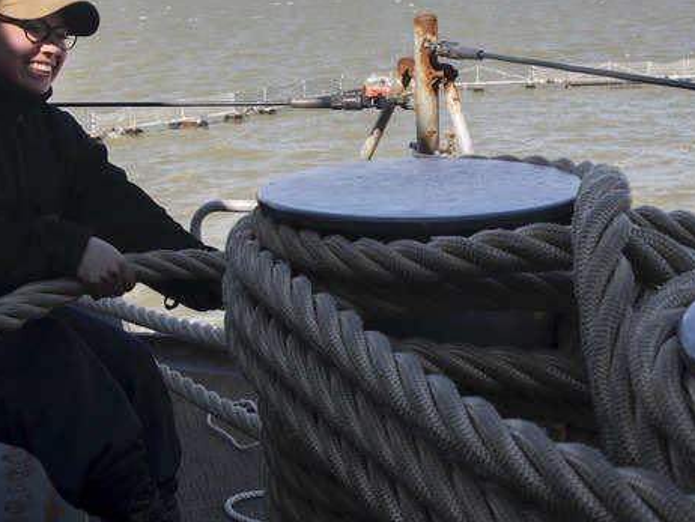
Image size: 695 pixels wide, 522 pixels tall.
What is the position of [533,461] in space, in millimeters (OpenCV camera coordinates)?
(136, 147, 821)

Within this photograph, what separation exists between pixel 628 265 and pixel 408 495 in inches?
11.5

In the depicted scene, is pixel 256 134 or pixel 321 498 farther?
pixel 256 134

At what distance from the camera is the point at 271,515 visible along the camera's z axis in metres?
1.36

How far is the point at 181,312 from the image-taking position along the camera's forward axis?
1235cm

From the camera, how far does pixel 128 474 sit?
184cm

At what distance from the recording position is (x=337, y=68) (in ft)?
123

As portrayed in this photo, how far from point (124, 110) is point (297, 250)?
28468 millimetres

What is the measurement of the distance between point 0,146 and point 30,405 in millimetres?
522

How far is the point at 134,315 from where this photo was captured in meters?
2.39

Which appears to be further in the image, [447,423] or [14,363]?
[14,363]

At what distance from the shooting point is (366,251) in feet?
3.53

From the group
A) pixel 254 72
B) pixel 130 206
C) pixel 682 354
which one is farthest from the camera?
pixel 254 72

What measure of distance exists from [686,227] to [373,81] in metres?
20.8

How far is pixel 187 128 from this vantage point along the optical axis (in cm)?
2603

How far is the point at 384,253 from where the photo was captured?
106 cm

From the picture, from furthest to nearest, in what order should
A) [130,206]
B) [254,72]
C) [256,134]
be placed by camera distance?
1. [254,72]
2. [256,134]
3. [130,206]

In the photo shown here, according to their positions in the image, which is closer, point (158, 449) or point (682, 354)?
point (682, 354)

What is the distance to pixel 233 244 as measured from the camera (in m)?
1.30

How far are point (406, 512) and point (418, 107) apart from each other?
5410mm

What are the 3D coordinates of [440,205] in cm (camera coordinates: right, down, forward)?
(9, -6, 115)

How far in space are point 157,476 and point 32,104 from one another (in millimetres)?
754

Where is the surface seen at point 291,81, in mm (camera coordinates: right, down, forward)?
(-1703, -5386, 33656)
